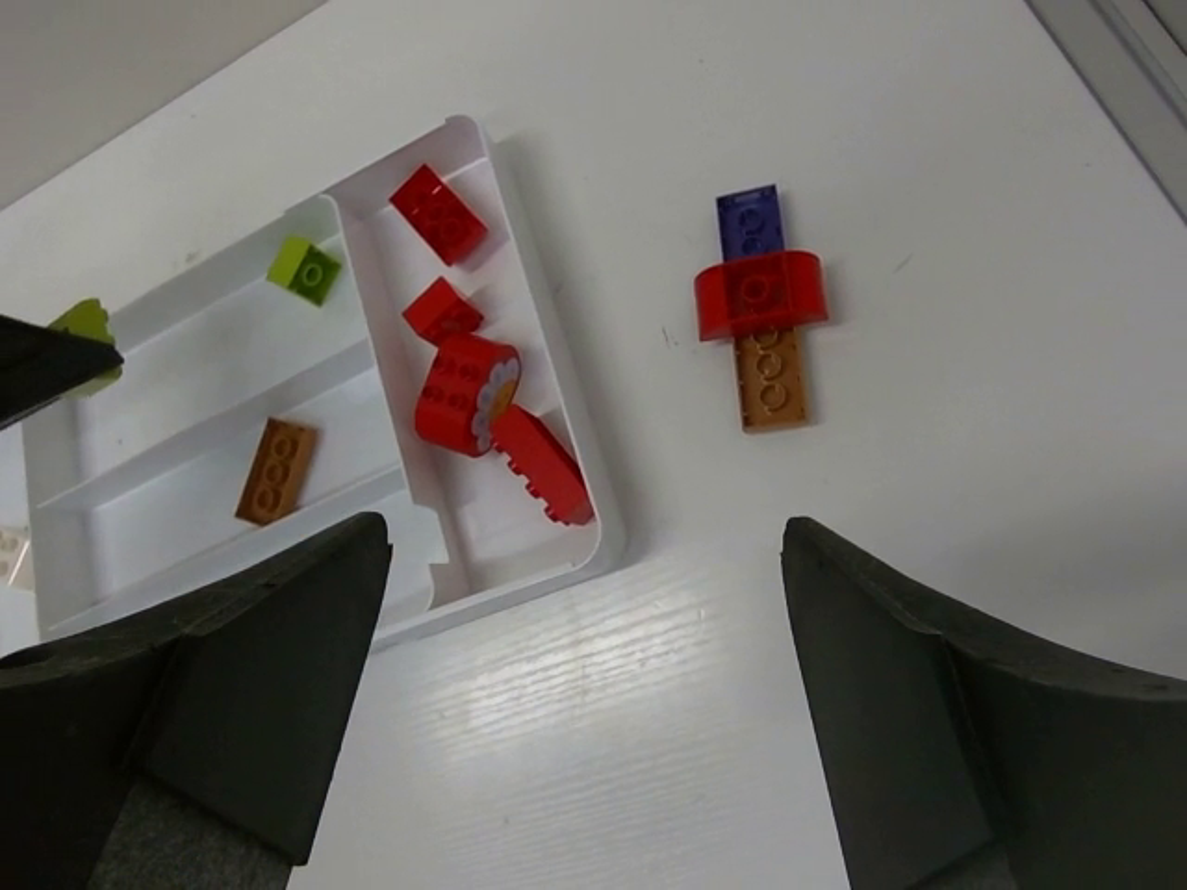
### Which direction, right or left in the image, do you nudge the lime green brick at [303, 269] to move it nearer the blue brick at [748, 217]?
right

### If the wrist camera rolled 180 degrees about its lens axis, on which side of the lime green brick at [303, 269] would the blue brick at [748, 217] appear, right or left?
left

